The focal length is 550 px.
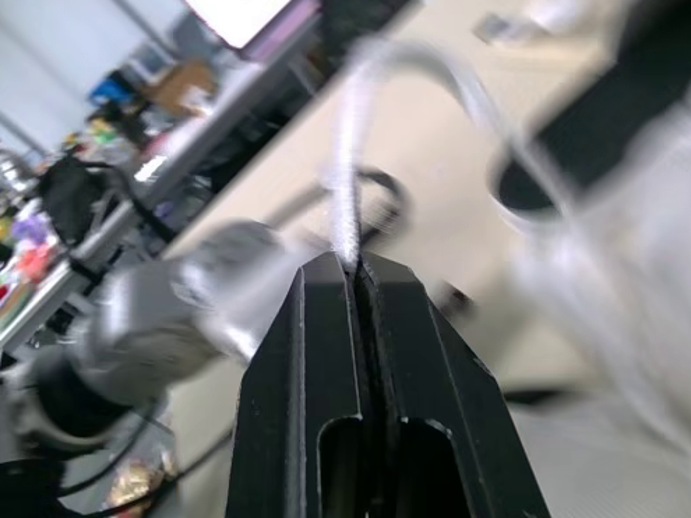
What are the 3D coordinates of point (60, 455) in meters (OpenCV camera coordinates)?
(-0.160, 0.111, 0.298)

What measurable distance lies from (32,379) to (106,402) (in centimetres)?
4.6

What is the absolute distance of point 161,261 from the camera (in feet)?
0.922

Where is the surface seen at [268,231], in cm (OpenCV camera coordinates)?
(-3.9, -1.4, 27.0)

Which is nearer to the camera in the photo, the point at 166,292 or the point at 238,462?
the point at 238,462

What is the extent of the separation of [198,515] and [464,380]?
12.78 inches

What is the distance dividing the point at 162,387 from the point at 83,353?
0.145 feet

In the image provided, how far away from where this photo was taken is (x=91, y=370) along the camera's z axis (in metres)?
0.270

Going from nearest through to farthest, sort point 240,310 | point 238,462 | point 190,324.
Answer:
point 238,462, point 240,310, point 190,324

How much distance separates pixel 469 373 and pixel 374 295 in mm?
18

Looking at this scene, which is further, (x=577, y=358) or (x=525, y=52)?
(x=525, y=52)

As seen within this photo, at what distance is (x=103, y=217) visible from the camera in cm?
115.6

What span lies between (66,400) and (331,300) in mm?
263

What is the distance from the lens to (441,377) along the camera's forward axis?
66mm

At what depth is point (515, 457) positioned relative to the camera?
6.1 cm

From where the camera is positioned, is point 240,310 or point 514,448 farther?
point 240,310

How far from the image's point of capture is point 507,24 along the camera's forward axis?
0.497 m

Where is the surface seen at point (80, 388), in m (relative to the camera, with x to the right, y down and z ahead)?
(-0.139, 0.068, 0.279)

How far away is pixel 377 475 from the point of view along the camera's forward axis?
0.212 feet

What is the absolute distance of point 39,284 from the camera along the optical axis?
1090 mm

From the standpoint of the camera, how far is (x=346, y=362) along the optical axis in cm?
6.6

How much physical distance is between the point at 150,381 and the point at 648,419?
22.4 cm

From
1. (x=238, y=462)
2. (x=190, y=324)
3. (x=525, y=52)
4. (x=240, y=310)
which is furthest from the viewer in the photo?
(x=525, y=52)
